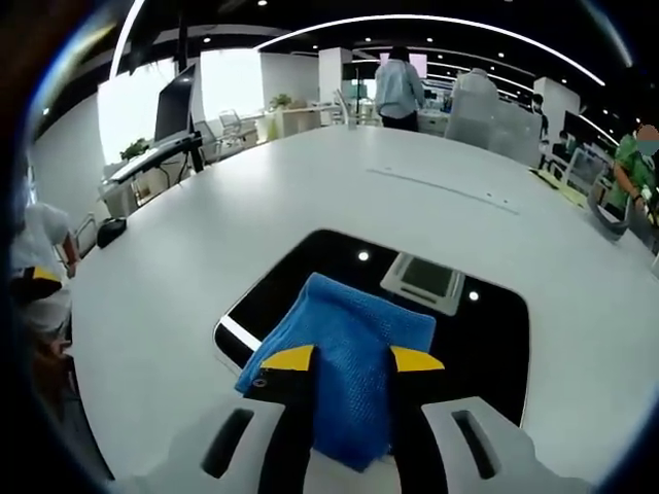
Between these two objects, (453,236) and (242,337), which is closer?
(242,337)

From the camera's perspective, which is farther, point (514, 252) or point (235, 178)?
point (235, 178)

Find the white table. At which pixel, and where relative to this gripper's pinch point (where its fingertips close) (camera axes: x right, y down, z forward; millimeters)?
(310, 196), offset (-58, -139, 188)

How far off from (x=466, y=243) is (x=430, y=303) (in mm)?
110

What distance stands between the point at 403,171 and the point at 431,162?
4.95 inches

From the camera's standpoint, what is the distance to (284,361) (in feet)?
0.296

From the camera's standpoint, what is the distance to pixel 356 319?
0.126 m

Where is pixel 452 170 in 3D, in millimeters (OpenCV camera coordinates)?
(249, -183, 418)

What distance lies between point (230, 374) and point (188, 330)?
0.199 ft

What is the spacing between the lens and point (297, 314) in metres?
0.136

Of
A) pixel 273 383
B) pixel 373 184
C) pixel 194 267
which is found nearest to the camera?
pixel 273 383

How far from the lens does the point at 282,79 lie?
407.3 centimetres

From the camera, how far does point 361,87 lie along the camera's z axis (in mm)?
2923

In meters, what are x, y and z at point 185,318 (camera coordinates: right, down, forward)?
(-0.141, 0.061, 0.152)

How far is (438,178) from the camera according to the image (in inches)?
14.60

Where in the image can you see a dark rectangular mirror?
(484, 341)

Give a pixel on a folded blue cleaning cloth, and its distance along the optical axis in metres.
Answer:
[350,355], 0.109 metres

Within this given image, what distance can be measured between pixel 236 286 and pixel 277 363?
0.118 meters

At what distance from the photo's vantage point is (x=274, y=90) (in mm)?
4070

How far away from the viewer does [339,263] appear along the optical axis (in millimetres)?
196
